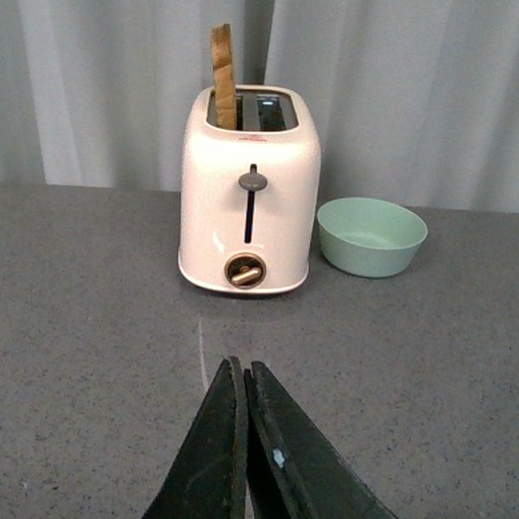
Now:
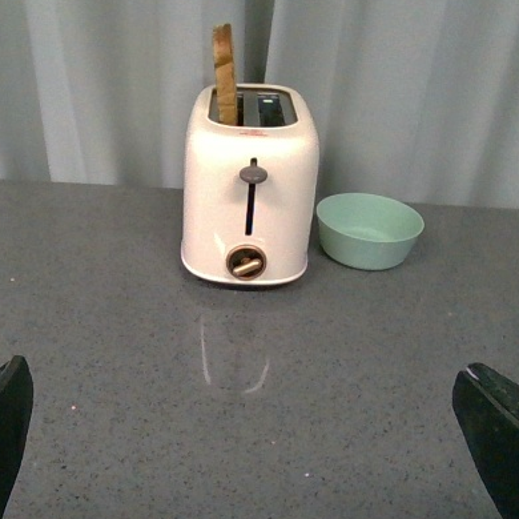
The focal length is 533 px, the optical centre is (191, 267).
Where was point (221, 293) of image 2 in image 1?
[219, 302]
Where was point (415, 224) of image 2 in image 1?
[419, 230]
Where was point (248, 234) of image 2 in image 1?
[247, 242]
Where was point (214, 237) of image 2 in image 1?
[213, 244]
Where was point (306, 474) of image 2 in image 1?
hidden
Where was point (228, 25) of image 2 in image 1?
[227, 26]
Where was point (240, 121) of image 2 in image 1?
[239, 124]
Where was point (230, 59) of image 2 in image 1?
[229, 60]
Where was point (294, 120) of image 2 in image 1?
[295, 124]
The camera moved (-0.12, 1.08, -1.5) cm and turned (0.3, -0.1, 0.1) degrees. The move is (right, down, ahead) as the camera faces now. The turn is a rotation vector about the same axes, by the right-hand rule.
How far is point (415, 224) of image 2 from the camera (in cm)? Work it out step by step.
In image 1: (419, 230)
Lens distortion: small
Corrected for the turn = (419, 230) rotated by (-0.3, 0.1, -0.1) degrees = (420, 232)
Shift in y = 232 - 224 = 8 px, too small to triangulate
Depth by eye: about 61.4 cm
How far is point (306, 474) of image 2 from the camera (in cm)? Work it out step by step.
In image 1: hidden, so can't triangulate
Depth by eye: about 36.8 cm
